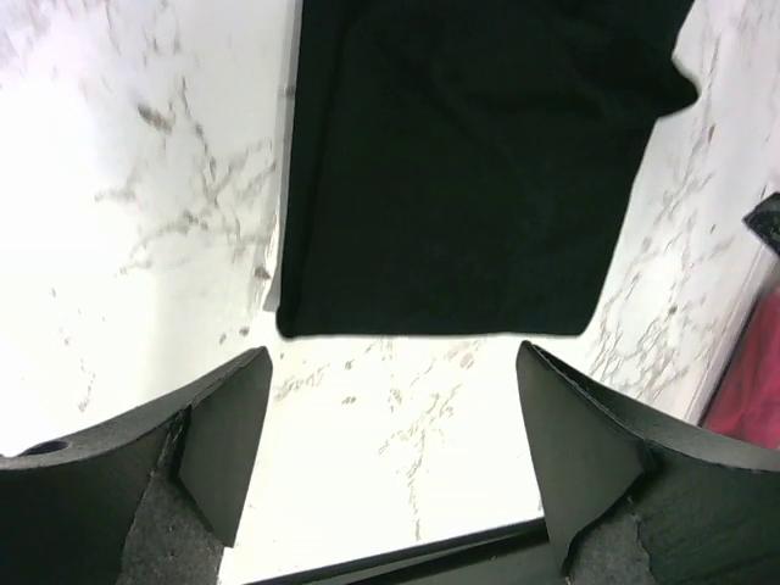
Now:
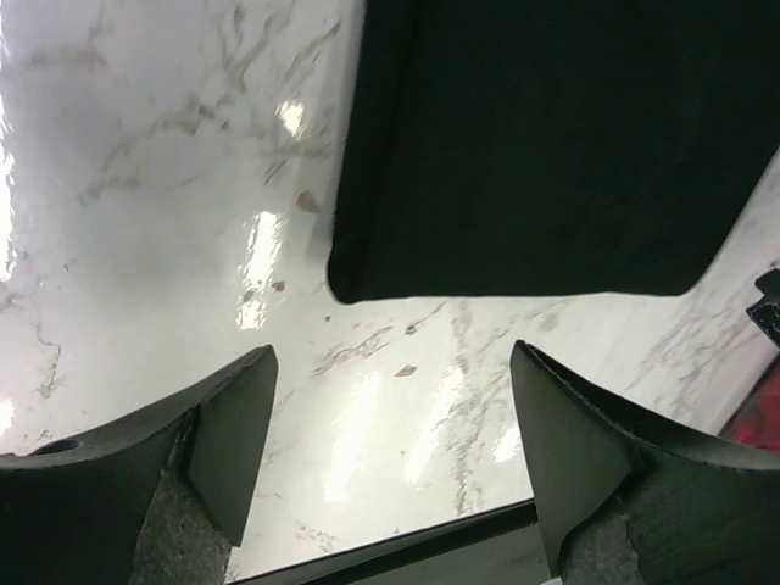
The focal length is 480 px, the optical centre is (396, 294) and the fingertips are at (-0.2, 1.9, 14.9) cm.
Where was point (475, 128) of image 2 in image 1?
[374, 219]
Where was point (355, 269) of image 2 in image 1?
[294, 308]
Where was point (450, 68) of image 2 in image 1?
[350, 184]
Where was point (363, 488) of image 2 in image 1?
[327, 505]
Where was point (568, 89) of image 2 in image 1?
[439, 190]
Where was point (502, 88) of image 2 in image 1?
[389, 193]
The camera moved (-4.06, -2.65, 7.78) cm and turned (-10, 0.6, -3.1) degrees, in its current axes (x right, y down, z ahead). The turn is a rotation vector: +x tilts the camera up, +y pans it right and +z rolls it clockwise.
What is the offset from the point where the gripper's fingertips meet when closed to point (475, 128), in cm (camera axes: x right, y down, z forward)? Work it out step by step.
Match in image 1: (374, 219)
Lens distortion: small
Corrected for the turn = (374, 219) rotated by (10, -0.6, 3.1) degrees = (374, 129)
Parallax in x = 374 − 475 = -101 px
Pixels from centre = 374 − 396 = -22 px
Depth = (focal length × move right − pixels from centre × move ahead) ÷ parallax = (480 × (-4.06) − (-22) × 7.78) ÷ (-101) = (-1948.8 − (-171.16)) ÷ (-101) = -1777.64 ÷ (-101) = 17.6 cm
Right of the camera = (x − centre x) × depth ÷ focal length = (475 − 396) × 17.6 ÷ 480 = 2.9 cm
Down from the camera = (y − centre y) × depth ÷ focal length = (128 − 294) × 17.6 ÷ 480 = -6.1 cm
Offset = (right, down, depth) − fingertips = (2.9, -6.1, 17.6) − (-0.2, 1.9, 14.9) = (3.1, -8.0, 2.7) cm
Would the fingertips close on that exact spot? no
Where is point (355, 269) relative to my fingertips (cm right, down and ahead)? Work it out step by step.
Match in image 1: (294, 308)
Lens distortion: small
Corrected for the turn = (294, 308) rotated by (10, -0.6, 3.1) degrees = (289, 218)
Parallax in x = 289 − 355 = -66 px
Pixels from centre = 289 − 396 = -107 px
Depth = (focal length × move right − pixels from centre × move ahead) ÷ parallax = (480 × (-4.06) − (-107) × 7.78) ÷ (-66) = (-1948.8 − (-832.46)) ÷ (-66) = -1116.34 ÷ (-66) = 16.9 cm
Right of the camera = (x − centre x) × depth ÷ focal length = (355 − 396) × 16.9 ÷ 480 = -1.4 cm
Down from the camera = (y − centre y) × depth ÷ focal length = (269 − 294) × 16.9 ÷ 480 = -0.9 cm
Offset = (right, down, depth) − fingertips = (-1.4, -0.9, 16.9) − (-0.2, 1.9, 14.9) = (-1.2, -2.8, 2.0) cm
Would the fingertips close on that exact spot? no
